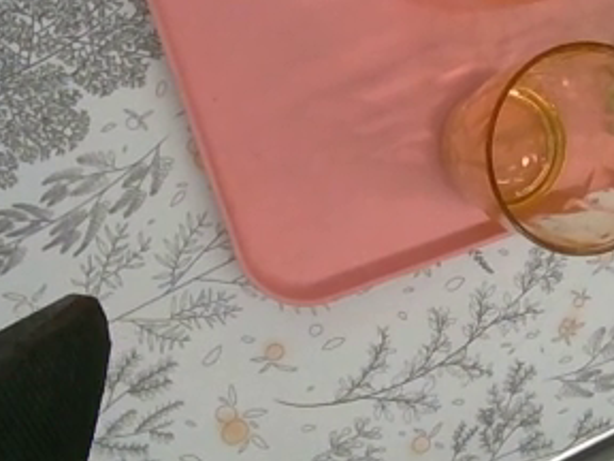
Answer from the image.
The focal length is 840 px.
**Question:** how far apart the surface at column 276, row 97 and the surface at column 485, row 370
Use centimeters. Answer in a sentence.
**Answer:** It comes to 17.3 cm.

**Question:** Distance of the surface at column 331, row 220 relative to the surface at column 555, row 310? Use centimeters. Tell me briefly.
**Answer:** ~12.8 cm

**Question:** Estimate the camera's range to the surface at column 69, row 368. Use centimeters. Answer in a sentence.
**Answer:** It's 13.3 cm away.

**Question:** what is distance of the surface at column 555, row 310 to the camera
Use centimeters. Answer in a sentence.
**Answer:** I'd say 42.5 cm.

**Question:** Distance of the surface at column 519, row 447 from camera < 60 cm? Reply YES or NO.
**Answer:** YES.

